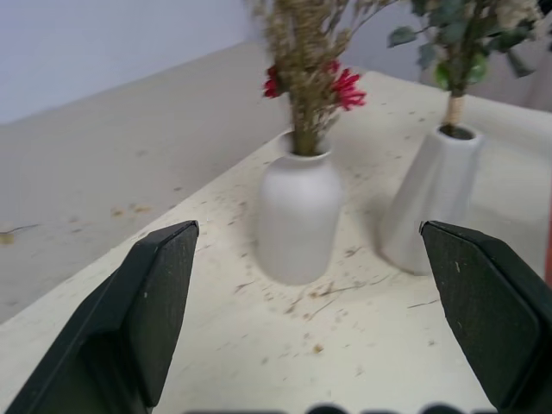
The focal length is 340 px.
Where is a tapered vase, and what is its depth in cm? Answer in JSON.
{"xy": [433, 198], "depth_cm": 30.6}
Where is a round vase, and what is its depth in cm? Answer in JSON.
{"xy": [297, 216], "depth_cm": 29.1}
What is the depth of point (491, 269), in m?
0.070
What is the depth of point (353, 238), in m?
0.363
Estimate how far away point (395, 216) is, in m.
0.332
